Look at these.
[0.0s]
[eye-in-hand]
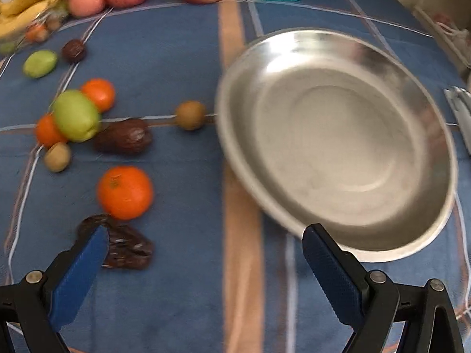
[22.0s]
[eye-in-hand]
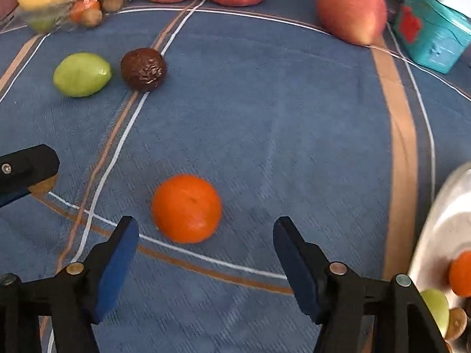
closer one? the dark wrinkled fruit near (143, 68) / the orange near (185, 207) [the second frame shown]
the orange
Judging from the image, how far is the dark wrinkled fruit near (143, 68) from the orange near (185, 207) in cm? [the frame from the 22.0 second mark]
10.9 centimetres
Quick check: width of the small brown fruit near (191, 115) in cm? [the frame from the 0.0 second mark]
2.5 centimetres
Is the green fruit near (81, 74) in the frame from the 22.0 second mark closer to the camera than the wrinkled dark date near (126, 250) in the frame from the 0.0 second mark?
nope
